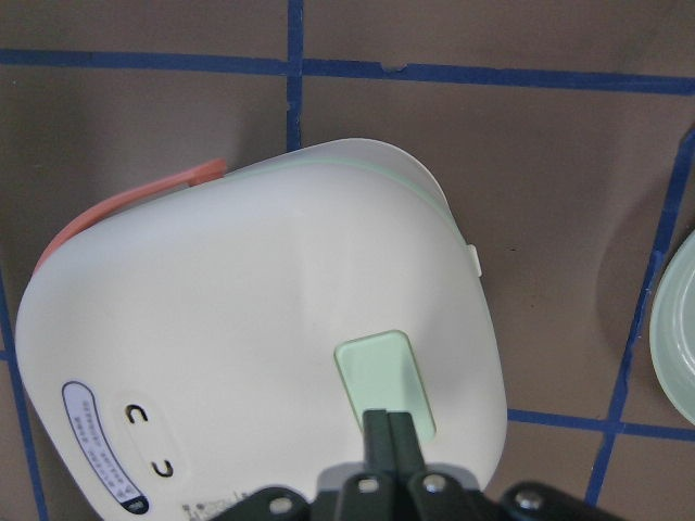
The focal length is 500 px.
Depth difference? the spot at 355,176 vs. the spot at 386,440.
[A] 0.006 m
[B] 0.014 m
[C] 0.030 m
C
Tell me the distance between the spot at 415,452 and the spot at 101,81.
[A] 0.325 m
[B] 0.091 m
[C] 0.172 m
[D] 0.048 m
A
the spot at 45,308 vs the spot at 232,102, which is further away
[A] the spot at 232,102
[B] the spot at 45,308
A
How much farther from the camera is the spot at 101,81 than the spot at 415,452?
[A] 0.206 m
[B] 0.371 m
A
